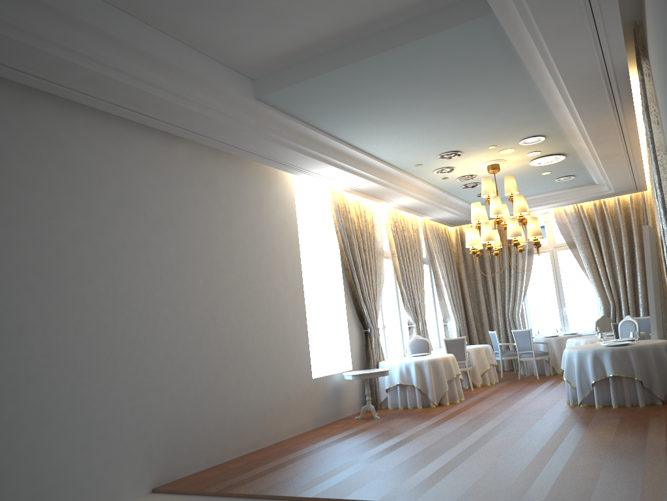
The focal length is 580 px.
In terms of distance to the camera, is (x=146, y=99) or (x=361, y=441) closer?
(x=146, y=99)

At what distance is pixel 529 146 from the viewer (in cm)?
1014

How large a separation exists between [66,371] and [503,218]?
26.2 feet

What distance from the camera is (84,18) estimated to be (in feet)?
16.1

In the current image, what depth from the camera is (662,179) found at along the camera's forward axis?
625 cm

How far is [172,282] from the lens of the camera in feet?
22.9

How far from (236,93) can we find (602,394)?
21.6 ft

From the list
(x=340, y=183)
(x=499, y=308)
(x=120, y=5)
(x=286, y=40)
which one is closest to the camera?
(x=120, y=5)

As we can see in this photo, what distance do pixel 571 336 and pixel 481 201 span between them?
3.84 metres

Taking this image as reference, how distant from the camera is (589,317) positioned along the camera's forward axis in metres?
20.7

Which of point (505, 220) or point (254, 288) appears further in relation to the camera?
point (505, 220)

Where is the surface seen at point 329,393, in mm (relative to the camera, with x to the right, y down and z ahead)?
(-71, 2395, 9677)

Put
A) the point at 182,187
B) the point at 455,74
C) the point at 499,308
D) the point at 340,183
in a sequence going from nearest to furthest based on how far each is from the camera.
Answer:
the point at 455,74 → the point at 182,187 → the point at 340,183 → the point at 499,308

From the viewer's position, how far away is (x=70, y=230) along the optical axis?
5.87 meters

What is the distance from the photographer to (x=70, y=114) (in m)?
6.10

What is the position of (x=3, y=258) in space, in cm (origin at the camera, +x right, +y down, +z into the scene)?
(-299, 7, 523)

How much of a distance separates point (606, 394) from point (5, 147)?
8235 millimetres

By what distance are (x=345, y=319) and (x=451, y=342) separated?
2.67 meters

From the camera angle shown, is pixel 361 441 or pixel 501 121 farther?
pixel 501 121

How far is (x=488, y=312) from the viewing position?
15.9 m

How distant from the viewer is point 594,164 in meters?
11.7

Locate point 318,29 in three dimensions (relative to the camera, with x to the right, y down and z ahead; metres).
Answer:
(-0.16, -2.29, 5.97)

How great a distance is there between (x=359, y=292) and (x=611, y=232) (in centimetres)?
737
